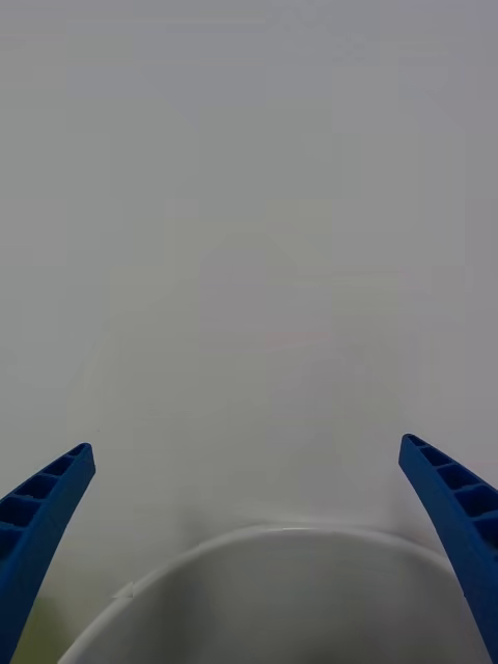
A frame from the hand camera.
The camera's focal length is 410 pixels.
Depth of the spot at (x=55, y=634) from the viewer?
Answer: 27.0 centimetres.
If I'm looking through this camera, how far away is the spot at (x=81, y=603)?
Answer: 25.8 centimetres.
